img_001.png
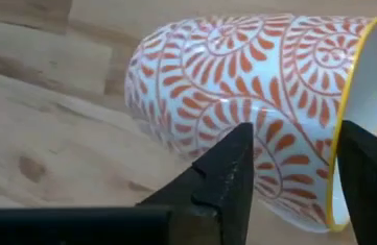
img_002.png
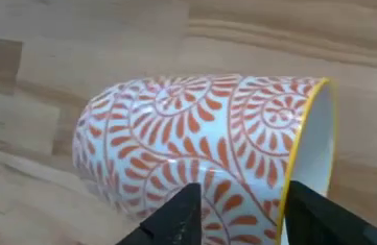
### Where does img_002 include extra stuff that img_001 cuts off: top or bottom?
Top.

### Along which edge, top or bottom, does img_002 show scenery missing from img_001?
Top.

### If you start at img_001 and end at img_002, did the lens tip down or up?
Up.

